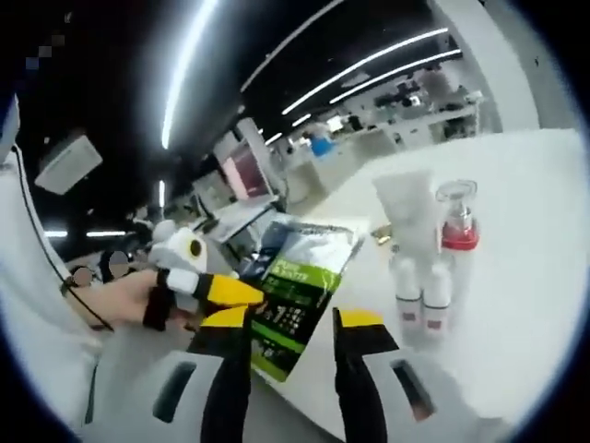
1. If I'm looking through this camera, how far away is the surface at (446, 208) in metres? Digits only.
0.13
2. If I'm looking through this camera, how far away is the surface at (342, 127) in metres? Digits only.
4.36
3. If I'm looking through this camera, how far away is the surface at (433, 101) in metres? Digits only.
2.55
4. If I'm looking through this camera, how far away is the surface at (369, 200) in metres? Digits only.
0.62
5. If I'm looking through this camera, how far away is the surface at (362, 254) in metres? Digits only.
0.39
6. If I'm looking through this camera, how far away is the surface at (347, 133) in metres? Digits only.
4.39
7. please estimate depth for the surface at (336, 114)
Answer in metres. Digits only.
4.31
